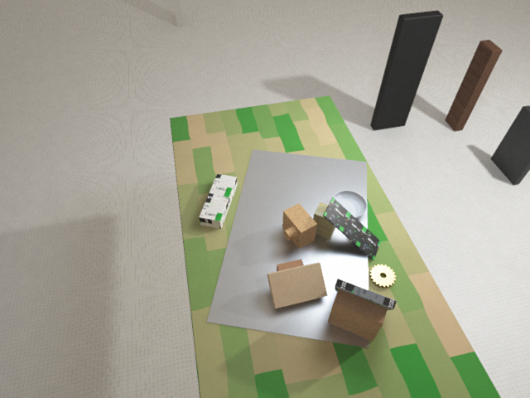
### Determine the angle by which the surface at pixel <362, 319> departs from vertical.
around 1°

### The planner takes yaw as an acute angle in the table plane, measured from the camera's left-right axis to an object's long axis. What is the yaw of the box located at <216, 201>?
around 77°

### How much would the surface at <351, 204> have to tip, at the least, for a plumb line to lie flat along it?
around 89°

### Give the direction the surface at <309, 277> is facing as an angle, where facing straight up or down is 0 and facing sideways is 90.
around 33°

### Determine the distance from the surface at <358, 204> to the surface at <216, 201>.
around 39.3 centimeters

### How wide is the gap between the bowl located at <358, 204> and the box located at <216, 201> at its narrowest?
around 27.6 centimeters

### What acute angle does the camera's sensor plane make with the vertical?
around 50°

